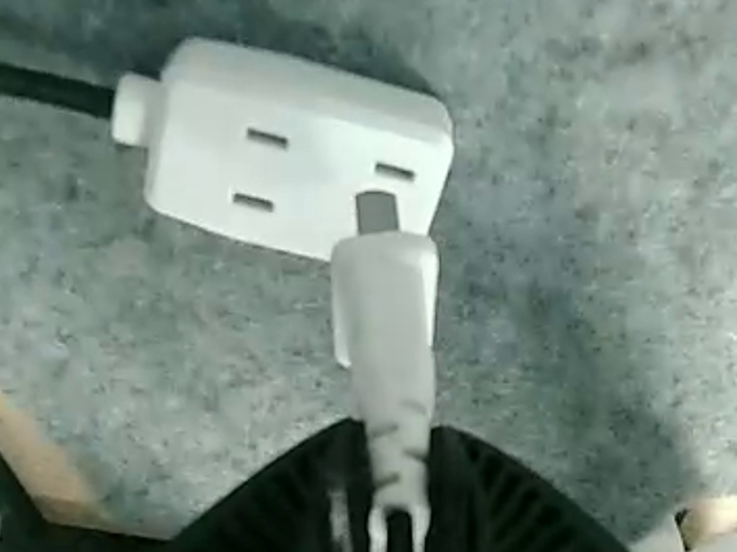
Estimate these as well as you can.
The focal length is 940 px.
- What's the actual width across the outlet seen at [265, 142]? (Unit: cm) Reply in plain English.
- The outlet seen at [265, 142] is approximately 3.2 cm in width.
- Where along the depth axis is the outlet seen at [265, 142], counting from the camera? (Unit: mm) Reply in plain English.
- Along the camera's viewing axis, the outlet seen at [265, 142] is 155 mm out.
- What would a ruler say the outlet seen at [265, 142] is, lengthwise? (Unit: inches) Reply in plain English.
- The longest side of the outlet seen at [265, 142] is approximately 2.2 in.
